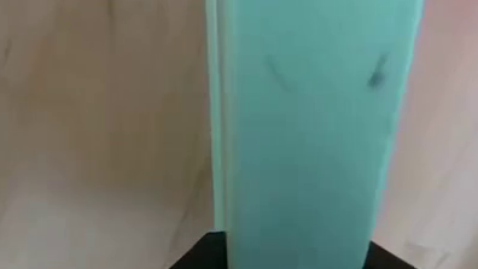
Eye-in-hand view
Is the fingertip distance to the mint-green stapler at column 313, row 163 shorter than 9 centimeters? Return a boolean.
True
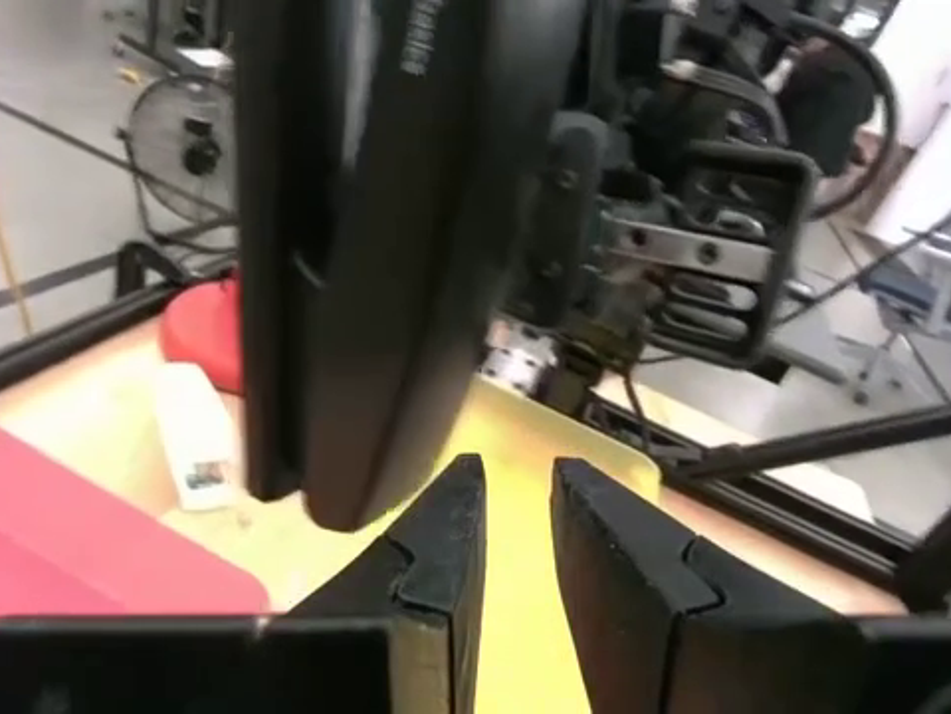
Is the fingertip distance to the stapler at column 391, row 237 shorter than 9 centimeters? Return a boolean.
True
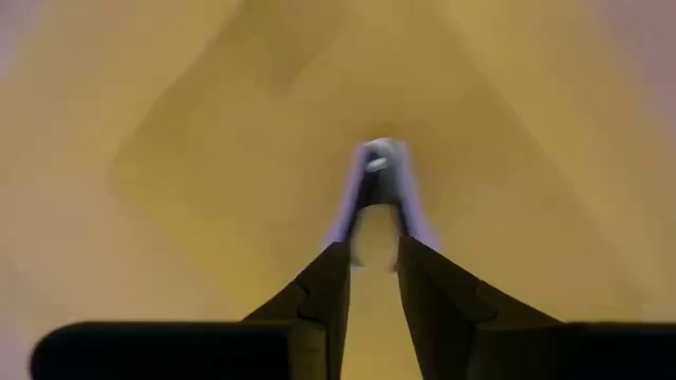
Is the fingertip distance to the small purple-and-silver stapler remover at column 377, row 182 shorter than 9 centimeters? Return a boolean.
True
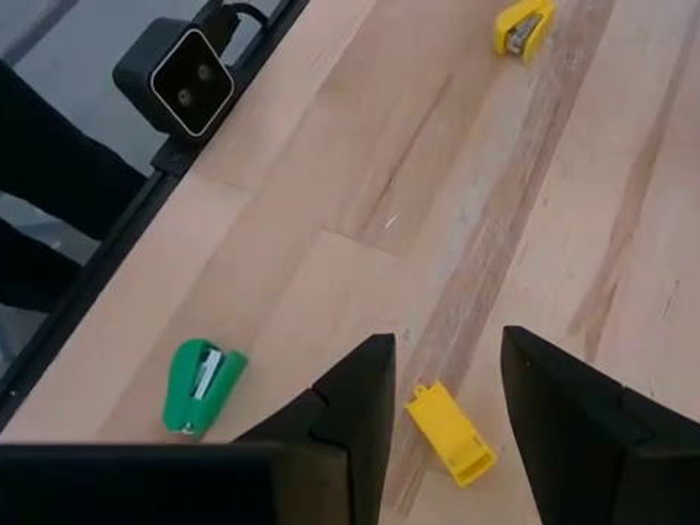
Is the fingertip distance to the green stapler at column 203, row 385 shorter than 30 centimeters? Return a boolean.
True
